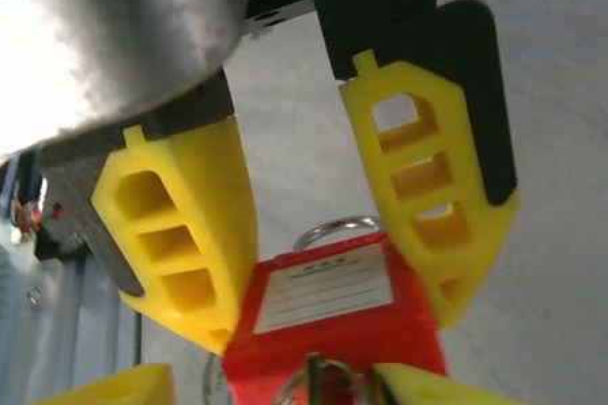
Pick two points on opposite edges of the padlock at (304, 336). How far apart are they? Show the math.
Actual size ≈ 3.9 cm
Edges: (222, 368), (424, 291)
Size in pixels = √((424 − 222)² + (368 − 291)²) = 216 px
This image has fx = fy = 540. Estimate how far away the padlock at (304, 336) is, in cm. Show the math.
Distance from the camera = focal length × actual size / size in pixels = 540 × 3.9 / 216 = 9.8 cm
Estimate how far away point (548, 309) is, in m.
0.312
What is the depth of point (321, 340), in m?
0.092
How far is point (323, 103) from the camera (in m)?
0.468
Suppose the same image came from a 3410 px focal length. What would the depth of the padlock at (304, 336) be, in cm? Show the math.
Distance from the camera = focal length × actual size / size in pixels = 3410 × 3.9 / 216 = 61.6 cm
